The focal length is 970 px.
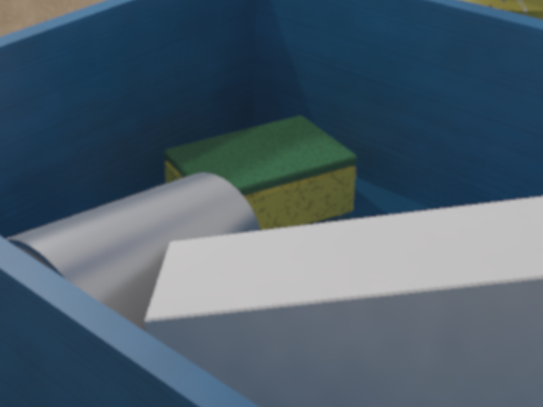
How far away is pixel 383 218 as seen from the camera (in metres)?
0.399

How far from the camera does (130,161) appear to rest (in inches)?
21.76

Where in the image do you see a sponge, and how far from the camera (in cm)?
(275,170), 51.9 cm

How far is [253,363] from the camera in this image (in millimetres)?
323

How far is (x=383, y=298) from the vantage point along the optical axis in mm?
318

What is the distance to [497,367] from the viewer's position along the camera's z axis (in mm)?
324

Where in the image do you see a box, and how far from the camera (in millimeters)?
(446,326), 320 millimeters

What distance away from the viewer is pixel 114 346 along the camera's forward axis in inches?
10.53
